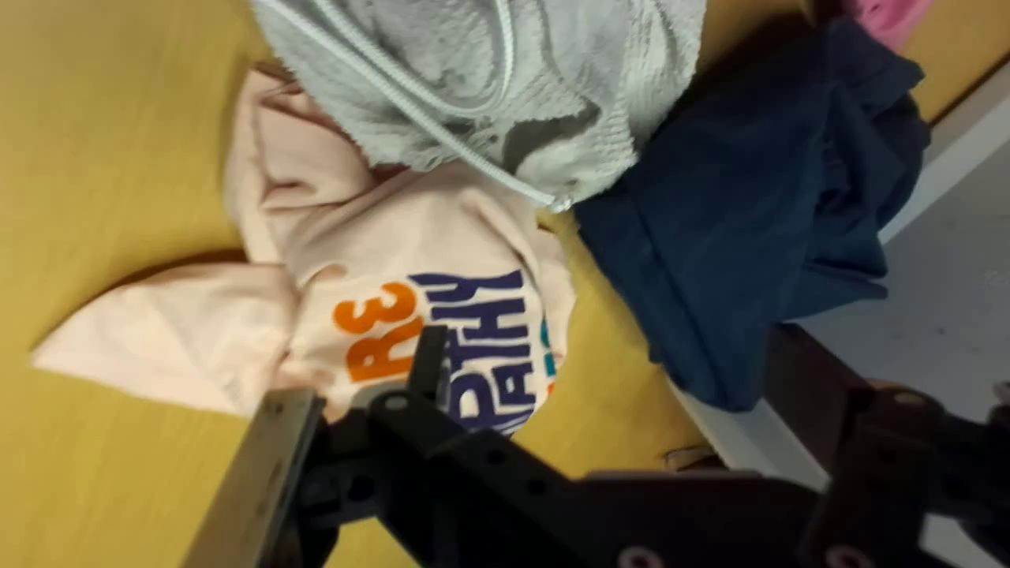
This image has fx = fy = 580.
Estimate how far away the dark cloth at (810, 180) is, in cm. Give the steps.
Real size ≈ 20.0 cm
Opposite edges: (639, 323), (910, 98)
Size in the image = √((910 − 639)² + (323 − 98)²) = 352 px
Depth = focal length × real size ÷ size in the image = 580 × 20.0 ÷ 352 = 33.0 cm
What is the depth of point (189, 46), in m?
0.234
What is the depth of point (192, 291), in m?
0.278
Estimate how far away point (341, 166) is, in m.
0.257
